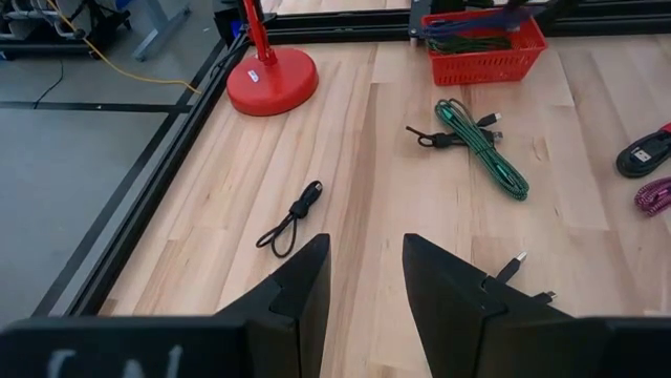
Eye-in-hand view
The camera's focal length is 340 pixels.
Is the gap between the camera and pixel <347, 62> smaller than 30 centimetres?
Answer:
no
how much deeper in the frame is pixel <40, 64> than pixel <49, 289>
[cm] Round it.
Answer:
115 centimetres
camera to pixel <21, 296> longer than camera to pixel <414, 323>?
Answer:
yes
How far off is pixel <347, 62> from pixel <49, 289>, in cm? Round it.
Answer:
158 centimetres
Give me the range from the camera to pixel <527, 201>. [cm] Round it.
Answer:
37 centimetres
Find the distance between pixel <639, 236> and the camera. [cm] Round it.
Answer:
33 centimetres
